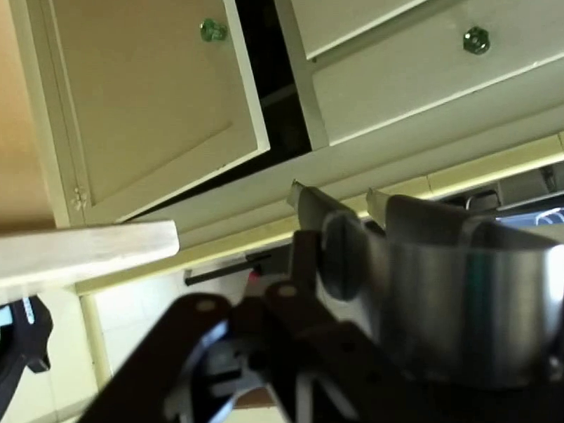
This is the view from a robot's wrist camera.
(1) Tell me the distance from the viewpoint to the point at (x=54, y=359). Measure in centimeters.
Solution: 104 centimeters.
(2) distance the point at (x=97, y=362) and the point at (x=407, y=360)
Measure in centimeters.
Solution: 111 centimeters.
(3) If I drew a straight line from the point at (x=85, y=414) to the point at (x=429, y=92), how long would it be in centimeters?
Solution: 54 centimeters.
